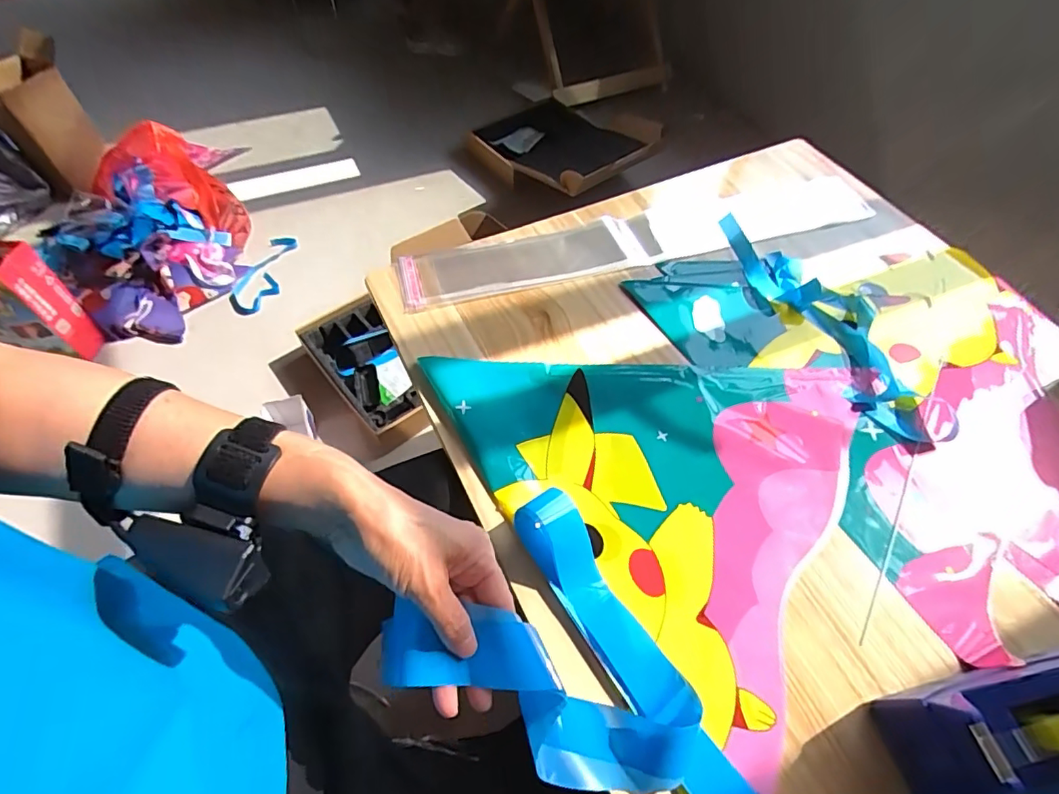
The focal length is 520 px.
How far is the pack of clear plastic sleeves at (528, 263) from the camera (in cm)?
70.1
